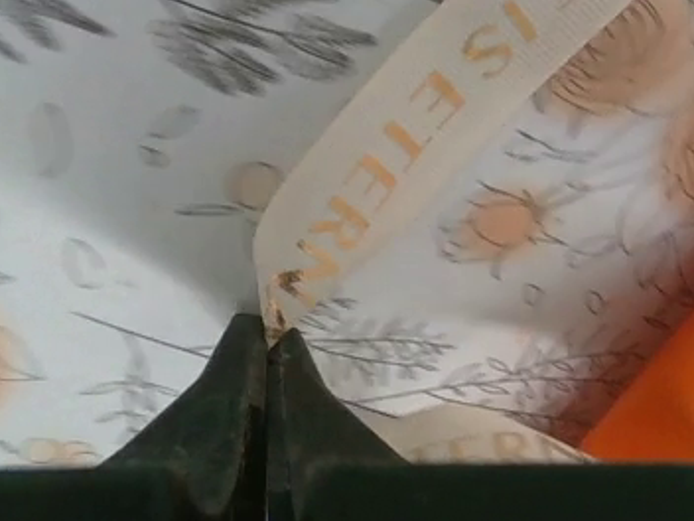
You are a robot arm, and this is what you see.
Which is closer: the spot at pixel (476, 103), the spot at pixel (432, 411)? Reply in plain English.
Between the spot at pixel (476, 103) and the spot at pixel (432, 411), the one closer to the camera is the spot at pixel (476, 103).
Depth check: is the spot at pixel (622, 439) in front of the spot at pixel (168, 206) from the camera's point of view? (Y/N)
N.
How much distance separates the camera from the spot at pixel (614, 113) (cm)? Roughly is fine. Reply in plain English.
In this image, the depth of the spot at pixel (614, 113) is roughly 14 cm.
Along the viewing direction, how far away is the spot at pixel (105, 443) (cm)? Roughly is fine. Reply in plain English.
The depth of the spot at pixel (105, 443) is 16 cm.
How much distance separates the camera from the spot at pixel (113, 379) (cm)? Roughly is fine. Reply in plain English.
The spot at pixel (113, 379) has a depth from the camera of 15 cm.
